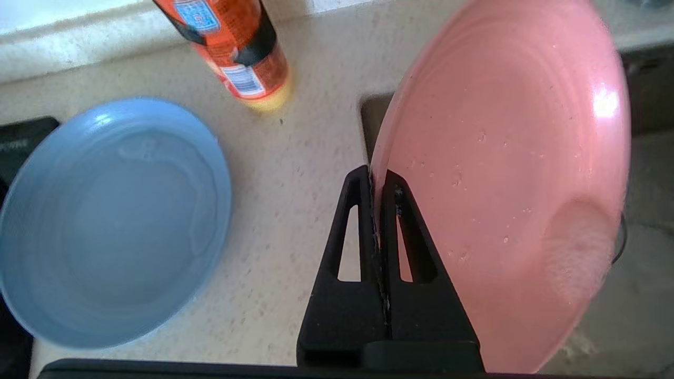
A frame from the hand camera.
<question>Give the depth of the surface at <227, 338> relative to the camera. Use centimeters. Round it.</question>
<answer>27 centimeters</answer>
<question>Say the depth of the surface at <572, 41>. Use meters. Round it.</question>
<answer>0.19 meters</answer>
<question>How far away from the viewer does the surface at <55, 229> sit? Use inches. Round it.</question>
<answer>12 inches</answer>
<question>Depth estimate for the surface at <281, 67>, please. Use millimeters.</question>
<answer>283 millimeters</answer>
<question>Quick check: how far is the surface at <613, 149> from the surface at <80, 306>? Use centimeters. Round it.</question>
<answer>41 centimeters</answer>
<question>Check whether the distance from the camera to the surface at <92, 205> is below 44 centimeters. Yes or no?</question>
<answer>Yes</answer>
